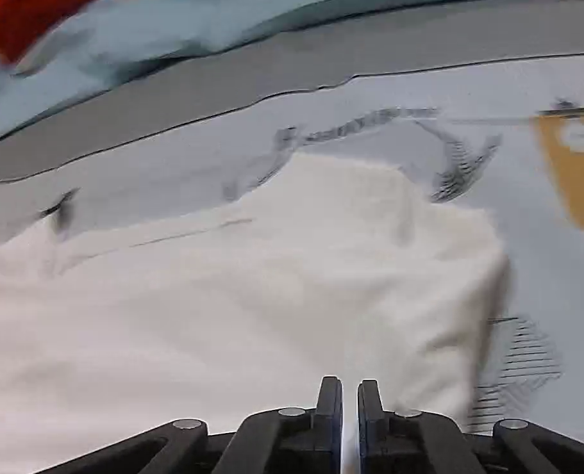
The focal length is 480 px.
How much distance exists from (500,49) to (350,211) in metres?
0.23

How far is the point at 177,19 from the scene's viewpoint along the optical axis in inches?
22.67

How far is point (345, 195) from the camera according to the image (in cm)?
29.1

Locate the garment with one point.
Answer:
[202,309]

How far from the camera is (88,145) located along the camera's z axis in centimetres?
50.7

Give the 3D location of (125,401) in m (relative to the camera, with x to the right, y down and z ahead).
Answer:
(-0.083, 0.078, 0.216)

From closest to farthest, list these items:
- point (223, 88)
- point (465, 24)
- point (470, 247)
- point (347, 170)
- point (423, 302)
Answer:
point (423, 302), point (470, 247), point (347, 170), point (465, 24), point (223, 88)

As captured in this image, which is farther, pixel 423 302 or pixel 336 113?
pixel 336 113

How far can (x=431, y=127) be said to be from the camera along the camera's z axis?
0.32 meters

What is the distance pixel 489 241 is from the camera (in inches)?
7.92

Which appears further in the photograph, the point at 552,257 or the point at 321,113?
the point at 321,113

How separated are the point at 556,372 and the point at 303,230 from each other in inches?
6.00

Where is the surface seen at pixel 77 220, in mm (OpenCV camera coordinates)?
(-193, -17, 403)

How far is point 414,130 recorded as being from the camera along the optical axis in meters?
0.32

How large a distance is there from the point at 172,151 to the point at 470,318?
32.2 centimetres

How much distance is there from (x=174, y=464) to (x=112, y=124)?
514 millimetres

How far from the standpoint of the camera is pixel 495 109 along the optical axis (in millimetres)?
309

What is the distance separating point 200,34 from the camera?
0.56m
